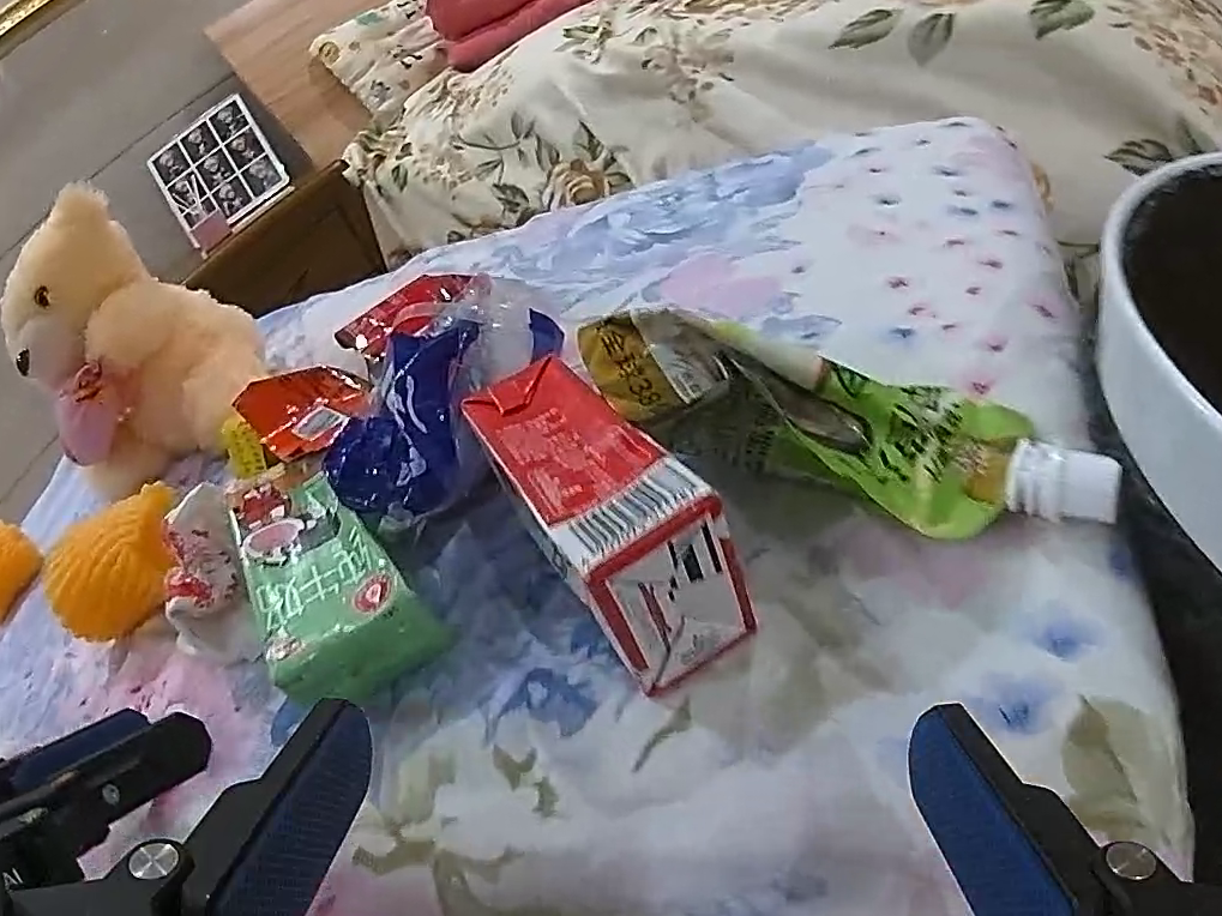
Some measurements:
- Could you tell me whether the red-and-white carton would fit into a gap 0.05 m wide?
A) Yes B) No
- A) Yes
- depth from camera for the blue plastic bag
A) 0.203 m B) 0.139 m
- A) 0.203 m
- Report the point-to-point distance between the blue plastic bag at pixel x=410, y=438 and the green spouted pouch at pixel x=872, y=432.
A) 0.043 m B) 0.061 m C) 0.125 m D) 0.087 m
- C) 0.125 m
